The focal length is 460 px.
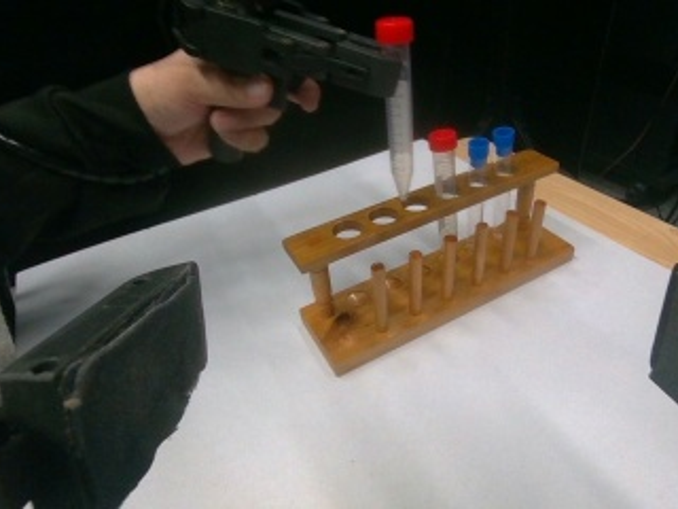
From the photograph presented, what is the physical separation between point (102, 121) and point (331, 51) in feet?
0.515

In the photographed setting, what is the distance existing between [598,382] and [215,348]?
0.284 m

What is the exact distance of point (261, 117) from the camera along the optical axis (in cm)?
31.4

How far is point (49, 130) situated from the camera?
1.026 feet

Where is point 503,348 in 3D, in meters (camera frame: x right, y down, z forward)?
(0.123, 0.070, 0.334)

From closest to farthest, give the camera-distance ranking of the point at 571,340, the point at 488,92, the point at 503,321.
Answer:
1. the point at 571,340
2. the point at 503,321
3. the point at 488,92

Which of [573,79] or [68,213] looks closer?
[68,213]

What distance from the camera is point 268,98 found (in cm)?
29.3

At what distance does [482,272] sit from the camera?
362 millimetres

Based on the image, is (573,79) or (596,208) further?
(573,79)

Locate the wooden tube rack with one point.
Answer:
(431, 264)

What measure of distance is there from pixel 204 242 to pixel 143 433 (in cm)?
43.9

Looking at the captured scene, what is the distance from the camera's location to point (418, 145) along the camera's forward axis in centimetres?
63.1

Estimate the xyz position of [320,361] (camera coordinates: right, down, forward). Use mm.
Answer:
(-12, 80, 348)

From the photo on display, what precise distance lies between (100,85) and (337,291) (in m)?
0.231

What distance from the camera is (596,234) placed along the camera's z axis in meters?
0.428

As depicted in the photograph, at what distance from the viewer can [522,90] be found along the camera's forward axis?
152.5 cm

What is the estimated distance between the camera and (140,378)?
0.072m
